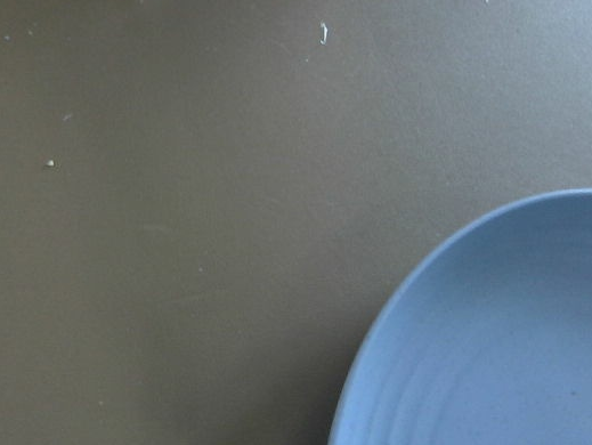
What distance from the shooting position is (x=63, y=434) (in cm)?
16.4

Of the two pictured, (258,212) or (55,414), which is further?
(258,212)

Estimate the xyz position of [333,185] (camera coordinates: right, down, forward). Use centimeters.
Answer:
(1.5, -1.4, 20.8)

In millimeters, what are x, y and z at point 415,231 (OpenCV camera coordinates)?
(47, 3, 212)

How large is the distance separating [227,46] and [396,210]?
9.4cm

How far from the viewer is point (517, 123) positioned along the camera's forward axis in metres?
0.24

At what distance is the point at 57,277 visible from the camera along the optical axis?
17.4 cm

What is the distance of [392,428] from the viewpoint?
0.18m

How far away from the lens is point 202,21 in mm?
211

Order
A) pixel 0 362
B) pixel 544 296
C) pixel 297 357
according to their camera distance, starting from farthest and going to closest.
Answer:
pixel 544 296
pixel 297 357
pixel 0 362

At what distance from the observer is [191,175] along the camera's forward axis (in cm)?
19.4

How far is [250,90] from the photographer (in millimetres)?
209

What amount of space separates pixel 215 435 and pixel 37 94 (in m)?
0.14

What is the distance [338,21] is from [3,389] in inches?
7.39

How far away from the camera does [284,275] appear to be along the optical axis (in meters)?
0.19

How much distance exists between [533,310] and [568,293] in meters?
0.02

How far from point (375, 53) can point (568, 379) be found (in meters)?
0.15

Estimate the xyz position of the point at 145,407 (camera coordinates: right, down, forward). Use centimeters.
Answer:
(-4.9, 6.1, 17.2)

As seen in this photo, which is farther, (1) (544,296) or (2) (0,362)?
(1) (544,296)

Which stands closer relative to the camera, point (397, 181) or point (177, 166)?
point (177, 166)

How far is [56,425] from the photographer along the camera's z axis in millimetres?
164

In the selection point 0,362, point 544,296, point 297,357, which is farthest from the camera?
point 544,296

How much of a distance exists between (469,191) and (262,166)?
8.7cm
